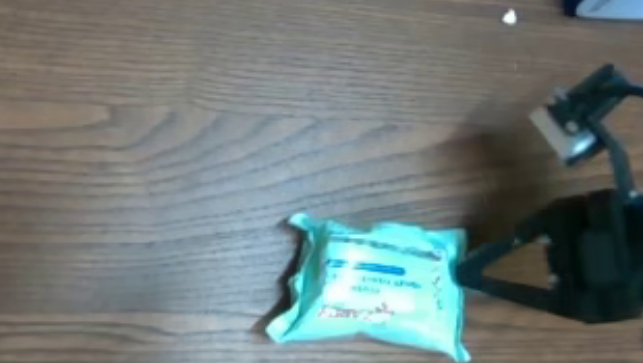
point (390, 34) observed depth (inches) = 18.3
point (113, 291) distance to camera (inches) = 15.3
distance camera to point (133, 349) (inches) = 15.2
